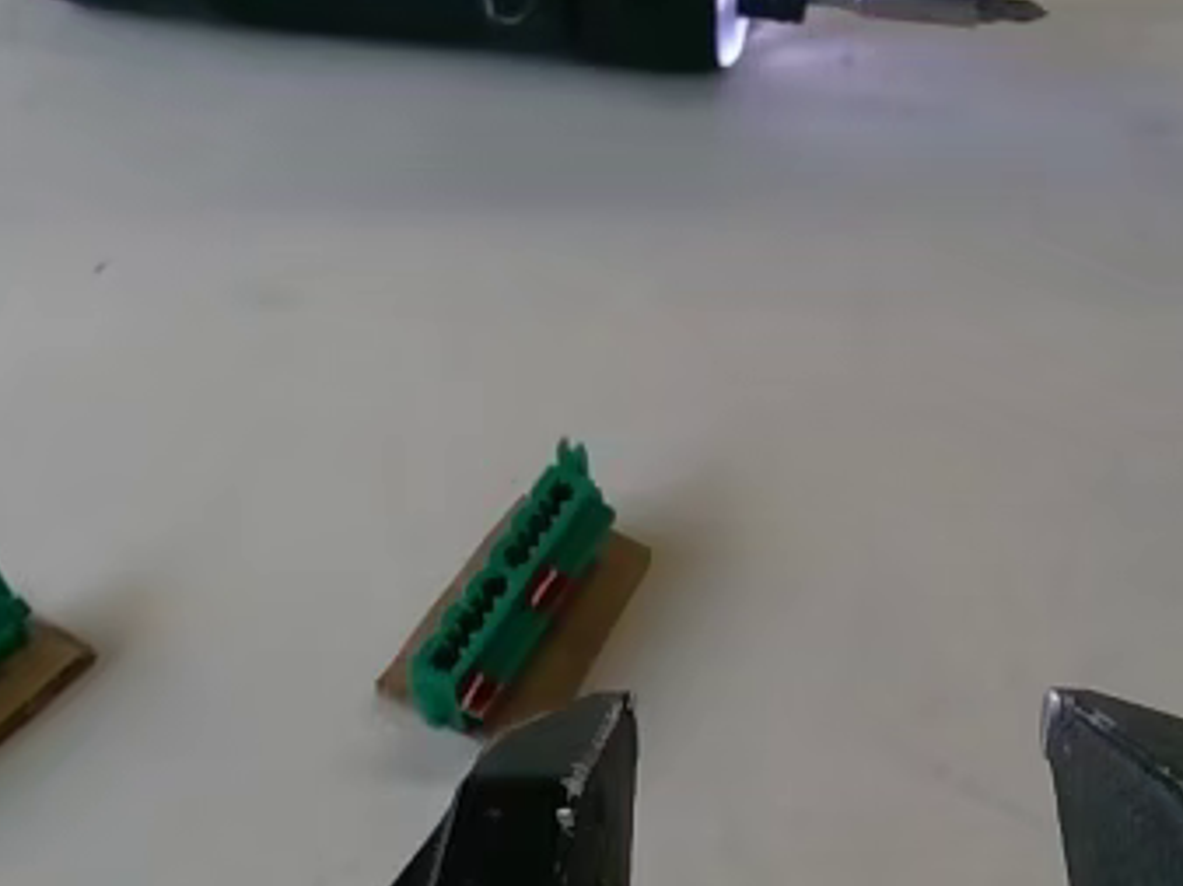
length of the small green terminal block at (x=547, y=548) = 4.6 cm
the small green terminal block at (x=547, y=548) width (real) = 1.3 cm
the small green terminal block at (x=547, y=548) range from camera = 21.2 cm
